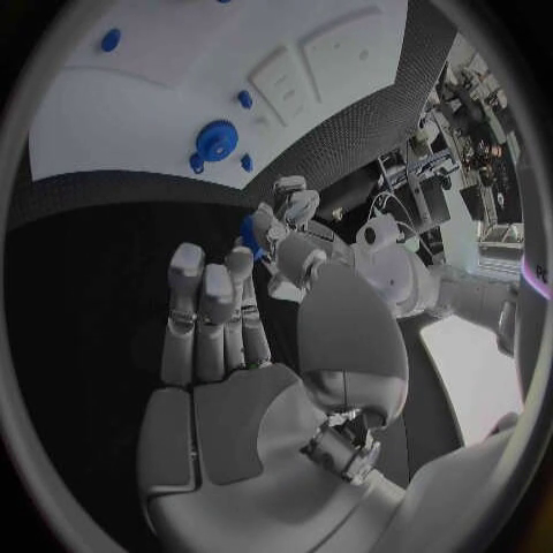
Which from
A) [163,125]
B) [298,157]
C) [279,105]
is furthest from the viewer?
[298,157]

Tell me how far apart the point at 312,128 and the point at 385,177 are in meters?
1.091

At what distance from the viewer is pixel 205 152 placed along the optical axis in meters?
0.177

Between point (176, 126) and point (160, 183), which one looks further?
point (160, 183)

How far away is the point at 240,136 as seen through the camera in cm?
20.0

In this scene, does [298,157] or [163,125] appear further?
[298,157]

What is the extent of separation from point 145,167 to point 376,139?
0.566 m

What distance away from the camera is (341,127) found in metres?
0.263

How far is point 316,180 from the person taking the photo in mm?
515

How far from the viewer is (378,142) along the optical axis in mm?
359

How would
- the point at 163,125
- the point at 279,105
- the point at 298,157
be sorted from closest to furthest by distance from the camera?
the point at 163,125
the point at 279,105
the point at 298,157

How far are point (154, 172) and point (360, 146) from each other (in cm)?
51.5

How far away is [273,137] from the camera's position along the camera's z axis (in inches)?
9.19

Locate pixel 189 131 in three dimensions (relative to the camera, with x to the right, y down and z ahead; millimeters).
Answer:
(-103, -145, 148)

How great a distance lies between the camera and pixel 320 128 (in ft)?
0.824

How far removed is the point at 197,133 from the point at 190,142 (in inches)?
0.59

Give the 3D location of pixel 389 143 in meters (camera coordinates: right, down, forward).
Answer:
(0.416, -0.375, 0.378)

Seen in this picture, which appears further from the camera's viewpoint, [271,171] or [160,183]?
[271,171]

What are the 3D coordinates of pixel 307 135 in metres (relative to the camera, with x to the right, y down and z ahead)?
(0.071, -0.226, 0.260)

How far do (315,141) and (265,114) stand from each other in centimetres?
16.1

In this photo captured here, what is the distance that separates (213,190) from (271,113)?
7.32 inches

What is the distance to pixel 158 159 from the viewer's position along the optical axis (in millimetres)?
154

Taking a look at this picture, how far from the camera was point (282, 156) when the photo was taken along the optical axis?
30.1 centimetres
